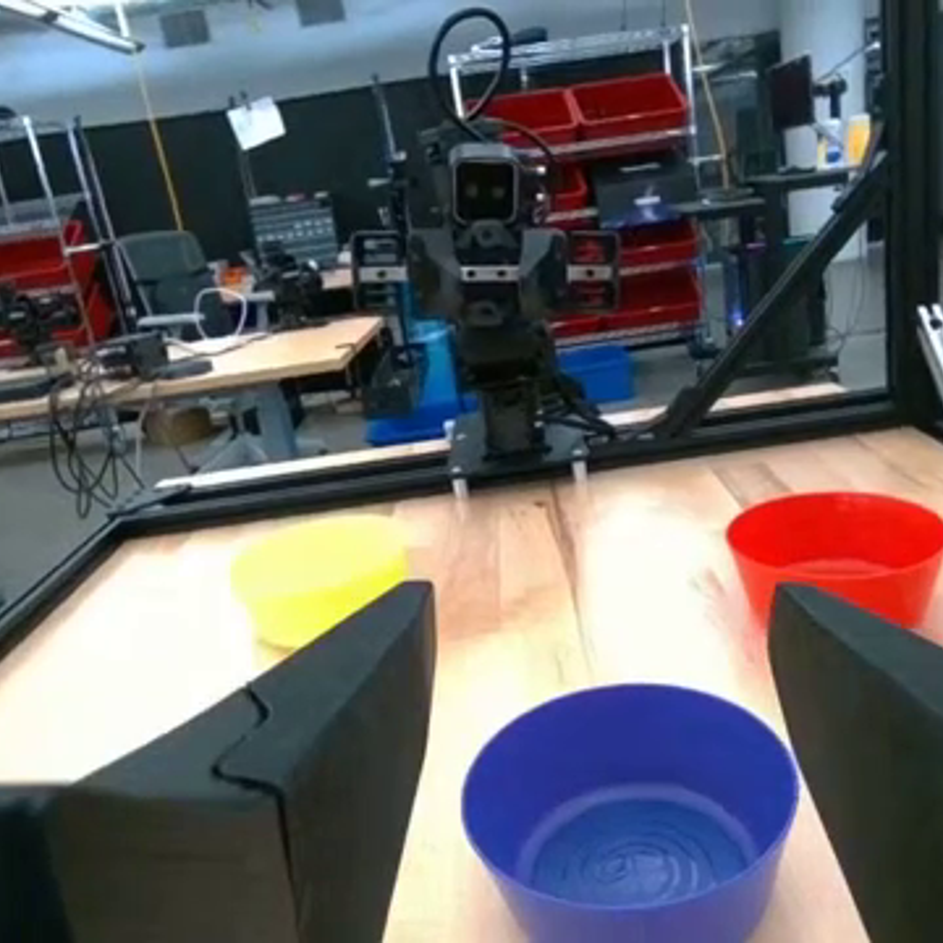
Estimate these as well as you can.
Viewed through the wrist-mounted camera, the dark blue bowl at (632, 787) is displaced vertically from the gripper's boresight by 18.6 cm down.
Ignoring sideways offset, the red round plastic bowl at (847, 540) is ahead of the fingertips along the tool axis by 37.8 cm.
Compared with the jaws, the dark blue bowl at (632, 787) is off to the right.
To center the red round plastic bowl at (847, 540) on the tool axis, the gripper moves 18.2 cm right and 15.7 cm down.
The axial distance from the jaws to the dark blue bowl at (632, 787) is 19.2 cm.
